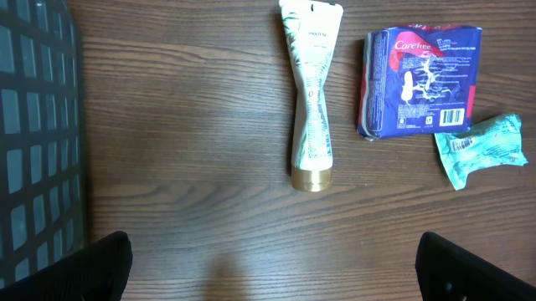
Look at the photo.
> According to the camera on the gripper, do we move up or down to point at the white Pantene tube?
up
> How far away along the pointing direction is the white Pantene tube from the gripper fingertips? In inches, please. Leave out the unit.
9.8
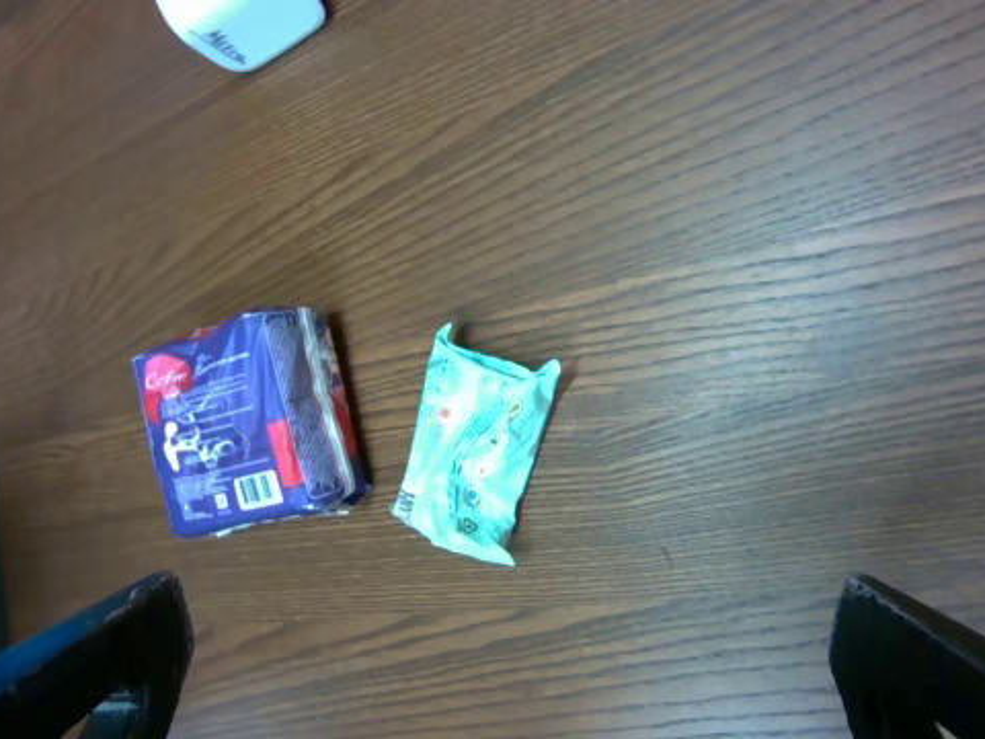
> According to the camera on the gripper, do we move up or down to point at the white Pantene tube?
up
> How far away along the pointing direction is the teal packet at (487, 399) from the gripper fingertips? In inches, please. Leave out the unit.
9.3
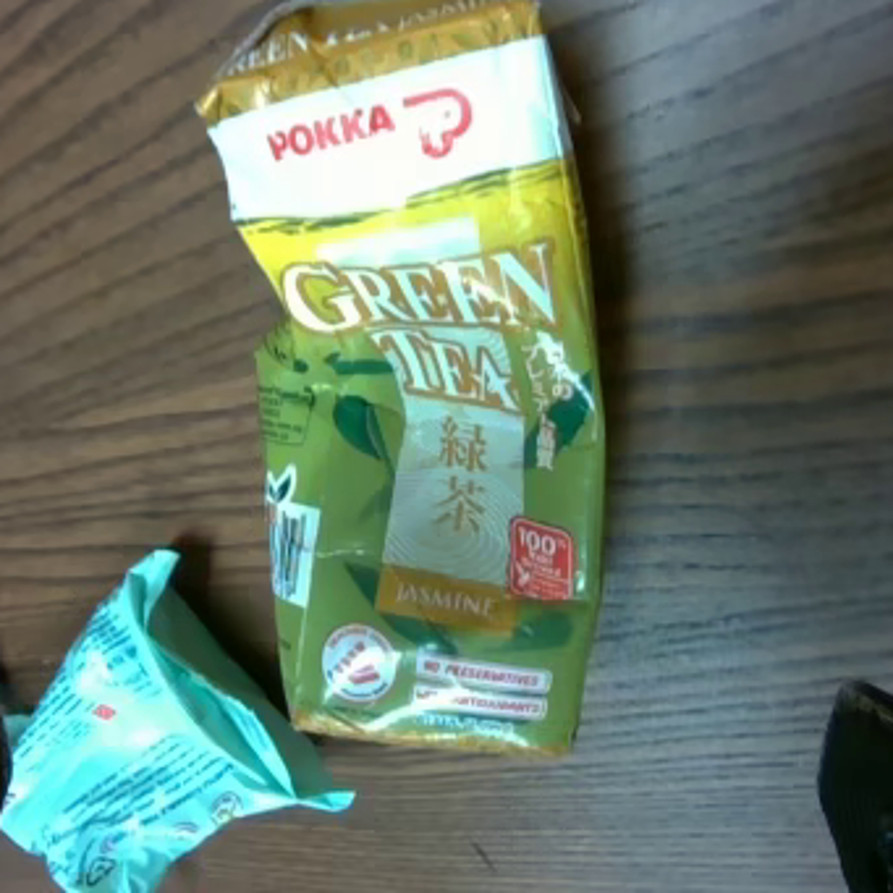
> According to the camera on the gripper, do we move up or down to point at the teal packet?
down
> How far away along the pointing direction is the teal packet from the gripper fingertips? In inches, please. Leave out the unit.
3.3
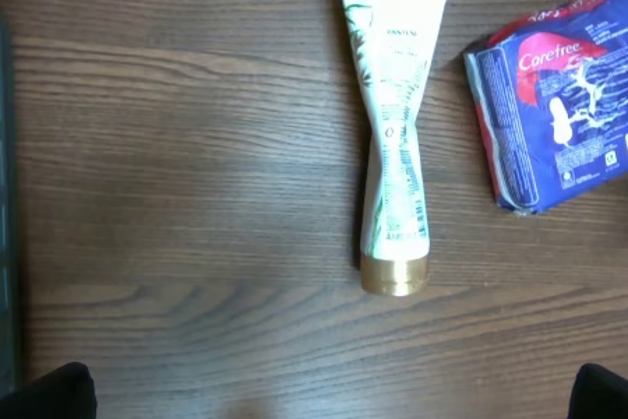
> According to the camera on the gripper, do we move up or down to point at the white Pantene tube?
up
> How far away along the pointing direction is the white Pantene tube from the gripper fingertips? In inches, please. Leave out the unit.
9.8
